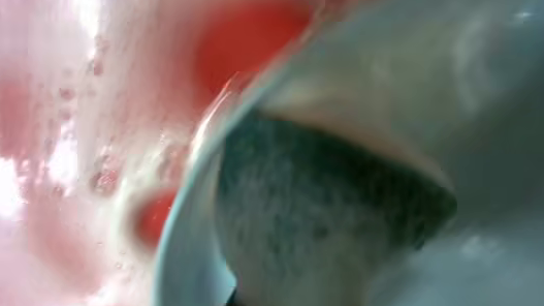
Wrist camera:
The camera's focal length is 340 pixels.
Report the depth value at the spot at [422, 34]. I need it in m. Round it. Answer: Looks like 0.08 m.
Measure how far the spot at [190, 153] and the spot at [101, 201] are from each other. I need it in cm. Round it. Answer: Looks like 3 cm.
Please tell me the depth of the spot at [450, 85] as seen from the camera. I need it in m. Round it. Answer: Roughly 0.08 m.
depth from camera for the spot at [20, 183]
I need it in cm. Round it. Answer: About 9 cm from the camera.
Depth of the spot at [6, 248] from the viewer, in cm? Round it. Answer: Close to 10 cm.
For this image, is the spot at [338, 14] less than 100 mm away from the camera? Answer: yes
